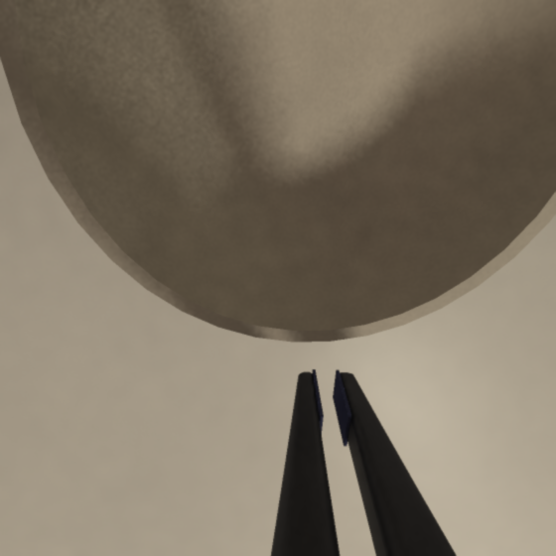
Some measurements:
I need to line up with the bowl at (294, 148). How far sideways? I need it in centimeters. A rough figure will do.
left 1 cm
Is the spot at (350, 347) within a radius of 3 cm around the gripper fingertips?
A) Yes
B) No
A
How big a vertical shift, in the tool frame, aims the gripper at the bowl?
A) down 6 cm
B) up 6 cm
B
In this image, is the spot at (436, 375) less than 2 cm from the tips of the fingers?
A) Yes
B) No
B
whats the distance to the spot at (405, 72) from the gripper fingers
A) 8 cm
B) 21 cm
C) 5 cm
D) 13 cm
A
